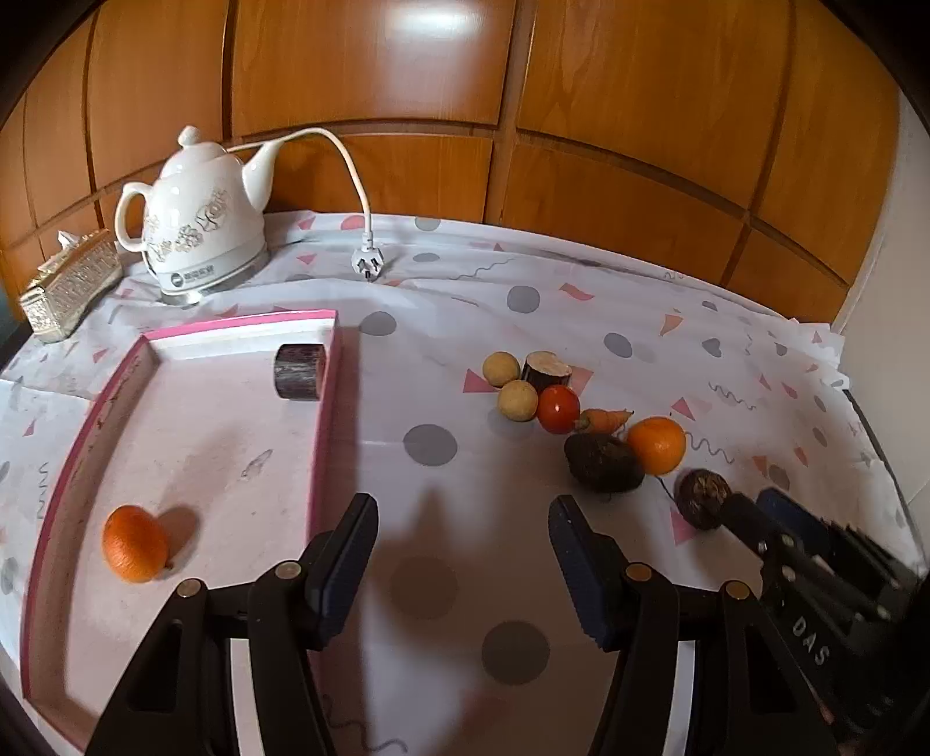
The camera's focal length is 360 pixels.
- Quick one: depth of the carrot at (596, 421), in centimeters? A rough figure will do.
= 21
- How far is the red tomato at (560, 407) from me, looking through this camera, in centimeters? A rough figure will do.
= 21
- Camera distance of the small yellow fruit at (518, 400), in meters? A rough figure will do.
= 0.22
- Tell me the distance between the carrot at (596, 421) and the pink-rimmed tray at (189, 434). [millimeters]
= 260
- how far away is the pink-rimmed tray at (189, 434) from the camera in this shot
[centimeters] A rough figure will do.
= 18
